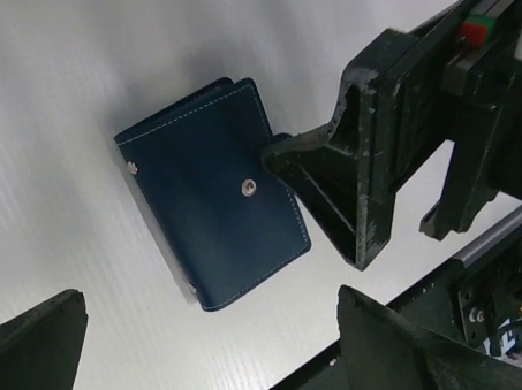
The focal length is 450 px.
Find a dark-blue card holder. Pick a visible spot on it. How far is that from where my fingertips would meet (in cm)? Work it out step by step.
Where the fingertips would meet: pixel (209, 299), depth ≈ 14.9 cm
Dark-blue card holder: pixel (232, 226), depth ≈ 23.9 cm
Forward = object depth - fingertip depth = 23.9 - 14.9 = 9.0 cm
Right of the fingertips ≈ 1.3 cm
Down from the fingertips ≈ -2.7 cm
Total distance = √(forward² + right² + down²) = √(9.0² + 1.3² + (-2.7)²) = 9.5 cm
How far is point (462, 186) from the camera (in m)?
0.157
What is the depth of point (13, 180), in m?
0.200
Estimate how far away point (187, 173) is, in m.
0.223
